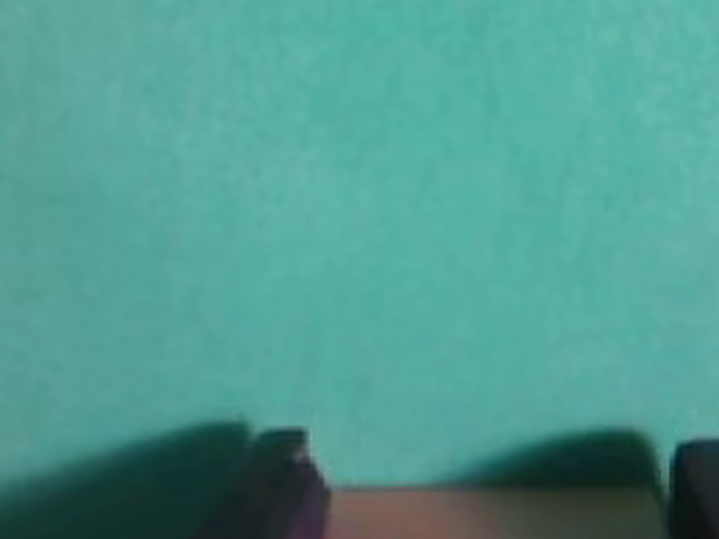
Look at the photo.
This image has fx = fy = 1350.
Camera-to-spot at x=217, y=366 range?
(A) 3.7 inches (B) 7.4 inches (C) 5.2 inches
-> C
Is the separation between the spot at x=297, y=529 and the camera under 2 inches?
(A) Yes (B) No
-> B
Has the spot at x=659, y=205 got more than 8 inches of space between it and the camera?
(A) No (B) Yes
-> A
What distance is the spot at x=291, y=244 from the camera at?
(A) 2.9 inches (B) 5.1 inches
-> B
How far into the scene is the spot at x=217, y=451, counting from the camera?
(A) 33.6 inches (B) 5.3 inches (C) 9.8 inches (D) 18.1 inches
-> B
